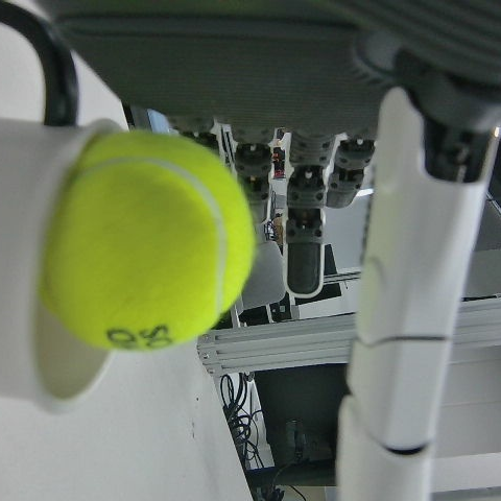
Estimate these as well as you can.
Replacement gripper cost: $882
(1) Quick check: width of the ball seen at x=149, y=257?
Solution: around 0.057 m
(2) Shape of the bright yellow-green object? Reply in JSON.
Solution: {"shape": "sphere"}
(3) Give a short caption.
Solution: A robot hand reaches near a tennis ball resting in the mouth of a white cup.
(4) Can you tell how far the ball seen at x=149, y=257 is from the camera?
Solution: around 0.124 m
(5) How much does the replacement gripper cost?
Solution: The replacement gripper costs $882.
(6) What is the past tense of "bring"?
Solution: The past tense of "bring" is "brought".
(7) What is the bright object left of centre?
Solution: It is a tennis ball.
